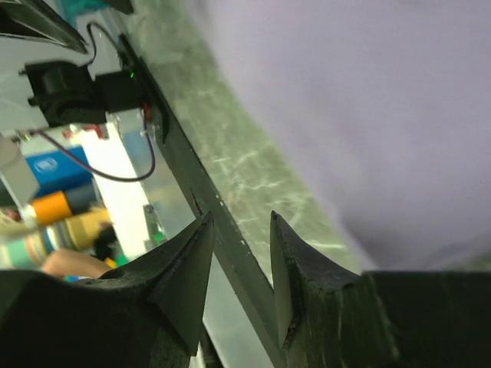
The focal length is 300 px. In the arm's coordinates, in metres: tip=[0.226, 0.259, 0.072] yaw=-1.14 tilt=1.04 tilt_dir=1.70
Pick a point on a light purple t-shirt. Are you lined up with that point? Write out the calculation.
Light purple t-shirt: pixel (369, 91)
Spot straight below the gripper: (334, 181)
Error right in the picture ≈ 0.011 m
Error up in the picture ≈ 0.057 m
Picture right, in the arm's axes = (cos(yaw), sin(yaw)) = (cos(-1.14), sin(-1.14)) = (0.418, -0.909)
Picture up, in the arm's axes = (-sin(yaw), cos(yaw)) = (0.909, 0.418)
Move = error right * picture right + error up * picture up = 0.011 * (0.418, -0.909) + 0.057 * (0.909, 0.418) = (0.056, 0.014) m
Goal = tip + move = (0.226, 0.259) + (0.056, 0.014) = (0.282, 0.273) m
Distance to move = sqrt(0.056^2 + 0.014^2) = 0.058 m
Lined up (within 0.02 m)? 0.058 >= 0.02, so no
